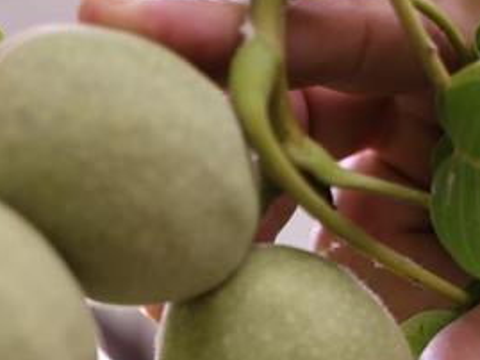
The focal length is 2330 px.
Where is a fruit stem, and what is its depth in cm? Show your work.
Position in the image: (291, 179)
Edges: (231, 65), (459, 303)
Apparent size = sqrt((459 - 231)^2 + (303 - 65)^2) = 330 px
Physical size ≈ 5.0 cm
Depth = focal length * physical size / apparent size = 2330 * 5.0 / 330 = 35.3 cm
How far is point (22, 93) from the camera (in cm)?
33.3
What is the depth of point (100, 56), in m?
0.337
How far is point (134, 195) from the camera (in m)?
0.332
